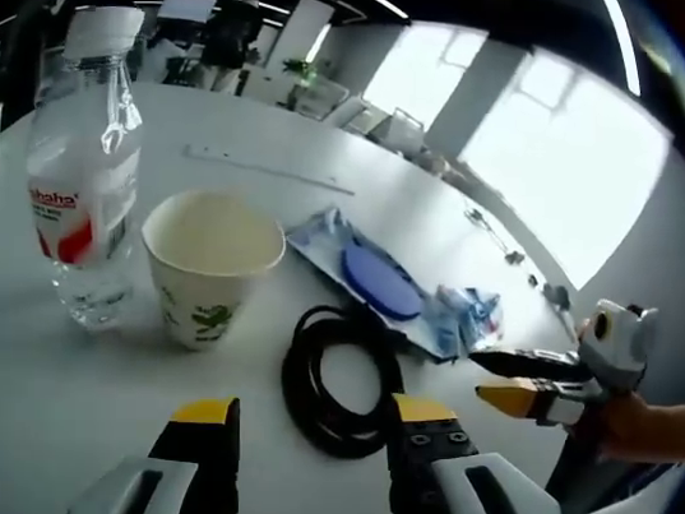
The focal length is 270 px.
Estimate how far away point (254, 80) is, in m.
2.234
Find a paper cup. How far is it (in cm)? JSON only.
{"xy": [209, 264], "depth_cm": 16.8}
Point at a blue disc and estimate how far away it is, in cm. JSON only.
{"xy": [375, 277], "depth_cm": 28.3}
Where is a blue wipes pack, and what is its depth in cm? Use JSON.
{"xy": [471, 318], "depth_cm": 29.1}
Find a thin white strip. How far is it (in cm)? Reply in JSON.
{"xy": [267, 171], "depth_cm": 38.3}
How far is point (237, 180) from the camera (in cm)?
33.2
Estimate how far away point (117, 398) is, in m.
0.120
